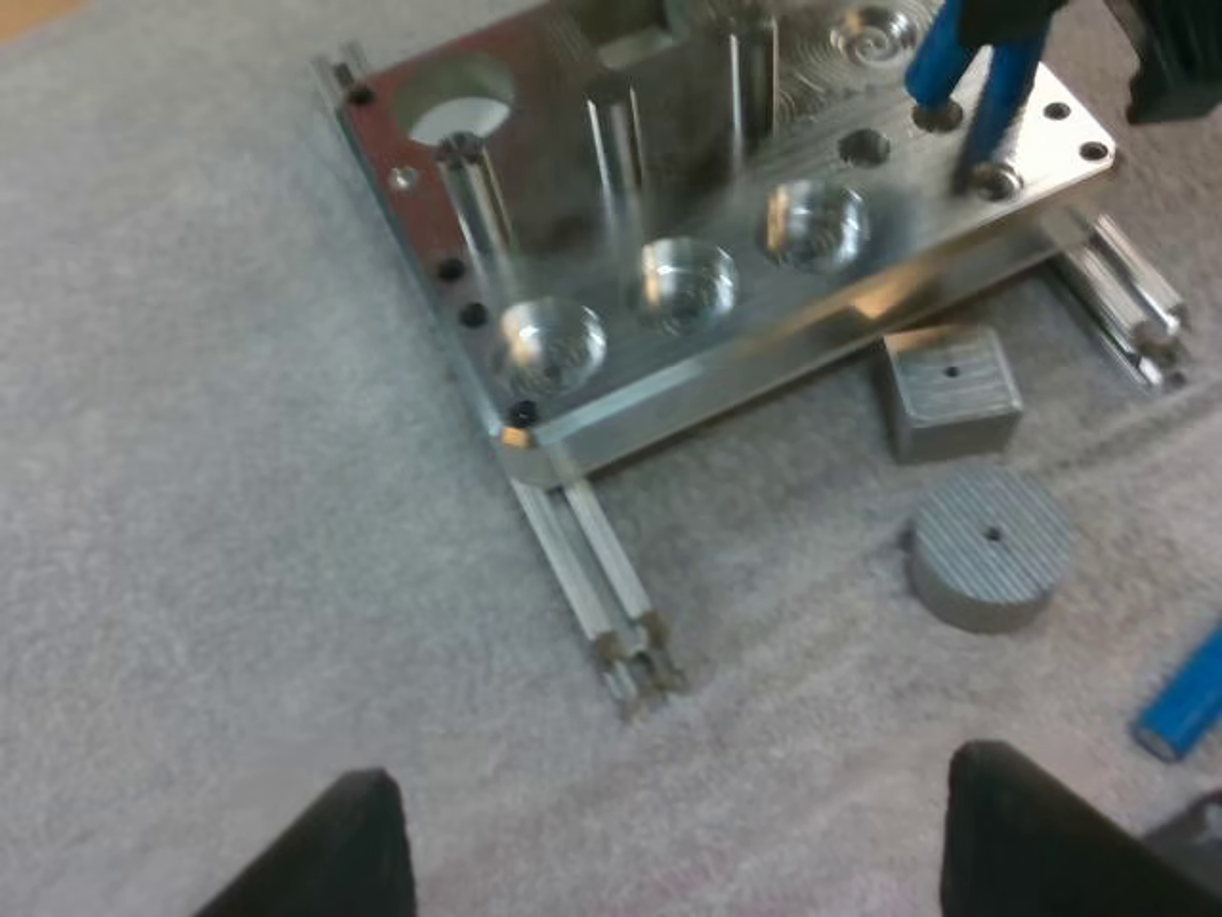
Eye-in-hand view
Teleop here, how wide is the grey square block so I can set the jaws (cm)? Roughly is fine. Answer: 4
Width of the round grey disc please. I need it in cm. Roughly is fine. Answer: 5
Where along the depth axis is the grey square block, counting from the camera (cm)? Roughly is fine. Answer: 41
